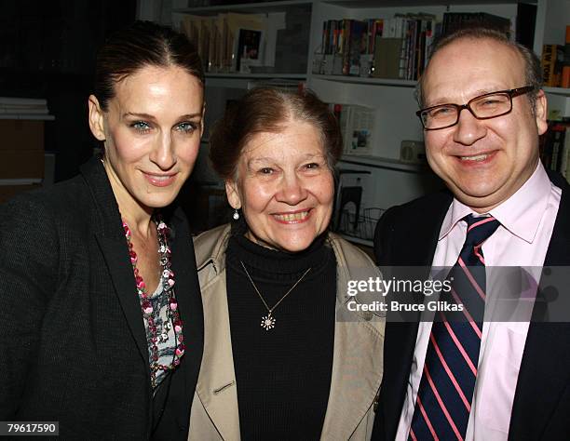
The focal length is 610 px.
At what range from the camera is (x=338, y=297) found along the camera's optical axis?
6.64ft

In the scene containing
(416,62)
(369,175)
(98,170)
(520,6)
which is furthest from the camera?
(369,175)

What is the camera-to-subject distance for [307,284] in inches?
80.4

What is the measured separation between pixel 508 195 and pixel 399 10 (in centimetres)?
262

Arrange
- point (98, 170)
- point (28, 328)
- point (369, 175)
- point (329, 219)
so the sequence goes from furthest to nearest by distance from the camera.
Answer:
point (369, 175) > point (329, 219) > point (98, 170) > point (28, 328)

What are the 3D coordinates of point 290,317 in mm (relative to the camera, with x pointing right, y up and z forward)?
(17, -316, 1978)

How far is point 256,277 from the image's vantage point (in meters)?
2.04

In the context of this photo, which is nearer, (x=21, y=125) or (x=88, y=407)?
(x=88, y=407)

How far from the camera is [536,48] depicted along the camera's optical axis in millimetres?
2967

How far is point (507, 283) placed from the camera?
1.65 m

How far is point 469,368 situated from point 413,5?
9.66 ft

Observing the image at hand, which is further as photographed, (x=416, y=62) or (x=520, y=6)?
(x=416, y=62)

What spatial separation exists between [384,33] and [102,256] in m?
2.82

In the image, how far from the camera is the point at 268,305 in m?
2.00

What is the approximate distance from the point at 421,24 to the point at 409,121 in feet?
2.15

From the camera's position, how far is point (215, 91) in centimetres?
485

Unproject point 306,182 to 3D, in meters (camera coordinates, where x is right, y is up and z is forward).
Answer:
(0.07, 0.12, 1.96)

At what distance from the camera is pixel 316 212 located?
2.00 m

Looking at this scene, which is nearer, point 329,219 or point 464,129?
point 464,129

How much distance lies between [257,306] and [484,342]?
28.6 inches

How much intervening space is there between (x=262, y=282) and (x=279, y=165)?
40 centimetres

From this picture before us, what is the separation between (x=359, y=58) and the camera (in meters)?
3.93

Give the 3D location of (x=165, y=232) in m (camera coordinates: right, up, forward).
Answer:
(-0.38, -0.04, 1.94)
